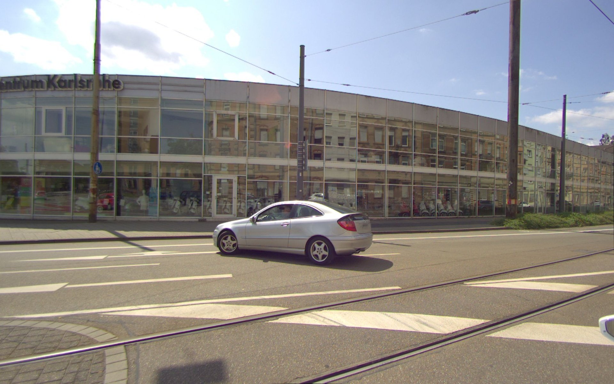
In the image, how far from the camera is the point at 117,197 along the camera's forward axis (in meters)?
16.7

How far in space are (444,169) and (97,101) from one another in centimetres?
2072

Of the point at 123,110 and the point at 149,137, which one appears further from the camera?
the point at 123,110

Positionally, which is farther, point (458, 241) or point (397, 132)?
point (397, 132)

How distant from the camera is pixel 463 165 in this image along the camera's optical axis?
23341 millimetres

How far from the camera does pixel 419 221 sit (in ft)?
54.1

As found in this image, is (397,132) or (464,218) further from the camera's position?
(397,132)

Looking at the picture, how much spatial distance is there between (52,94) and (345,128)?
1780cm

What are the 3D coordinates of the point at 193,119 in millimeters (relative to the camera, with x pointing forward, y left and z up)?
(21319, 7853, 4888)

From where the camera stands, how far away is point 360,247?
22.4ft

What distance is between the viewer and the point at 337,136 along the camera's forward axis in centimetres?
2471

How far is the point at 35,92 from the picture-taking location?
16730 millimetres

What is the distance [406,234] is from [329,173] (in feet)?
29.7

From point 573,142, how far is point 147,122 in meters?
39.0

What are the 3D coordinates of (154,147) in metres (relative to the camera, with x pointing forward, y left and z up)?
(16.15, 7.95, 2.33)

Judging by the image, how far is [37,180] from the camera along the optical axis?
58.2 ft

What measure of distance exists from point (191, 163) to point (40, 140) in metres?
7.47

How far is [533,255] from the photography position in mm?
7854

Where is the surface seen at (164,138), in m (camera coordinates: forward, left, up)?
(16.07, 7.41, 2.72)

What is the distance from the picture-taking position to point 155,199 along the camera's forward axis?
16013 millimetres

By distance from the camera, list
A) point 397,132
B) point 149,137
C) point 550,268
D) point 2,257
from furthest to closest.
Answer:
point 397,132 → point 149,137 → point 2,257 → point 550,268

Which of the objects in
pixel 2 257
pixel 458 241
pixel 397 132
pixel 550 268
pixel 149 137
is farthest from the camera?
pixel 397 132

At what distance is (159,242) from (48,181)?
2242 cm
